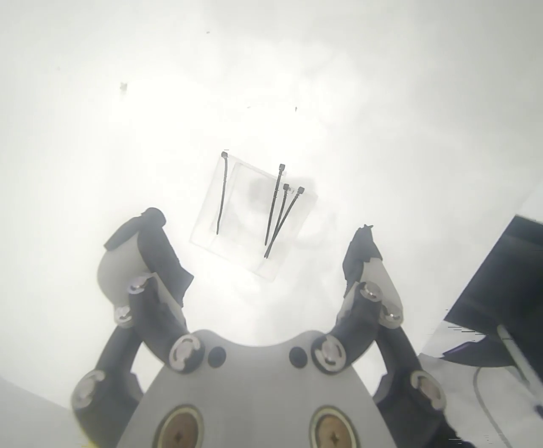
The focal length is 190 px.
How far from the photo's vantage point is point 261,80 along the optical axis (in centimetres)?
18.9

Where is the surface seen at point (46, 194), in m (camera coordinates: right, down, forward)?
(-0.286, -0.038, 0.251)

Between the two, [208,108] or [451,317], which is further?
[451,317]

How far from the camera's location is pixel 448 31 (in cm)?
16.1

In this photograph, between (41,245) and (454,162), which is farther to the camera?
(41,245)

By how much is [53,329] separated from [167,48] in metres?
0.432

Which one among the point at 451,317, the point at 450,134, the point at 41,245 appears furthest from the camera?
the point at 451,317

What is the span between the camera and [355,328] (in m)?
0.070

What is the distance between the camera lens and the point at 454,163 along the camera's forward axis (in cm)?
17.9

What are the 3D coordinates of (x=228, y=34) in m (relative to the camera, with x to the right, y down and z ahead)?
(-0.032, -0.184, 0.185)

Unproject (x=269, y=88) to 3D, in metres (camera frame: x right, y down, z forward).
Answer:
(0.008, -0.134, 0.190)

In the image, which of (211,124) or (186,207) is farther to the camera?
(186,207)

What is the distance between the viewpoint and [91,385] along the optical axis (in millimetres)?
62

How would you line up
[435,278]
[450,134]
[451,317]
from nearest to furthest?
[450,134] → [435,278] → [451,317]

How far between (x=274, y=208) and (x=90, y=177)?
0.765 feet

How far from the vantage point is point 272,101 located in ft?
0.629

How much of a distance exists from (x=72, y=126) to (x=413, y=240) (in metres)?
0.408

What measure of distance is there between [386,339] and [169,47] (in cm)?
29.4

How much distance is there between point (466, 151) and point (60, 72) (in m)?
0.432

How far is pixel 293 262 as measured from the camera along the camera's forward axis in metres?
0.223

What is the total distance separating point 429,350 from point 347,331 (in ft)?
2.554

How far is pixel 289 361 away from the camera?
0.058m

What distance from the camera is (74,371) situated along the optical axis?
312 mm
